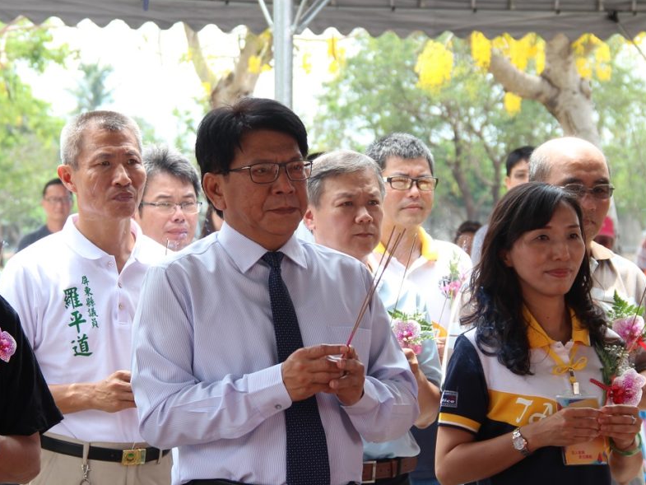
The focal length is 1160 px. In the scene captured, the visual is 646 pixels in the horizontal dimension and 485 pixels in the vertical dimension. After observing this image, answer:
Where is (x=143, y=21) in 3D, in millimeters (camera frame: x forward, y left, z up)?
(7736, 1196, 1471)

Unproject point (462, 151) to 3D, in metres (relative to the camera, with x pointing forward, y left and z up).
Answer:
(34.56, -4.12, 2.69)

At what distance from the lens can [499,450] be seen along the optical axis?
3120 mm

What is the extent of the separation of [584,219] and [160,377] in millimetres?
1641

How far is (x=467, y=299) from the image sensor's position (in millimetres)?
3858

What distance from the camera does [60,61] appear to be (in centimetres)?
1514

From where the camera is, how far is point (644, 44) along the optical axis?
31.5 m

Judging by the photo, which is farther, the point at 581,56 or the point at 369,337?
the point at 581,56

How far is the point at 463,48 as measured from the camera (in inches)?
1117

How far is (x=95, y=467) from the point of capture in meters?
3.77

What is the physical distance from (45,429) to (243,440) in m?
0.49

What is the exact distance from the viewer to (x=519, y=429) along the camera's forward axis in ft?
10.3

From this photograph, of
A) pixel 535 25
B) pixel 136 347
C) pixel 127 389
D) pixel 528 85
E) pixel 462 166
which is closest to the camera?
pixel 136 347

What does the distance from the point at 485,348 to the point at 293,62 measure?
209 cm

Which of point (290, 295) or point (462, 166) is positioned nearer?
point (290, 295)

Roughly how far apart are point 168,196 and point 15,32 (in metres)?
8.84

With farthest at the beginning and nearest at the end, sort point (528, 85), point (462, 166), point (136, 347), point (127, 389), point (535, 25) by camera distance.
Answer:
point (462, 166) > point (528, 85) > point (535, 25) > point (127, 389) > point (136, 347)

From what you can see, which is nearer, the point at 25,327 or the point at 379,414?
the point at 379,414

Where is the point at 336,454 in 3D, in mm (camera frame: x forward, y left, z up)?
(2832, -32, -515)

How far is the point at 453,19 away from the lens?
26.9ft

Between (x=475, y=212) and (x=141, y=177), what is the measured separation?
106 ft

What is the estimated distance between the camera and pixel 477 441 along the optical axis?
322 cm

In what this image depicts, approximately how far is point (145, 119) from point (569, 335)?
57187mm
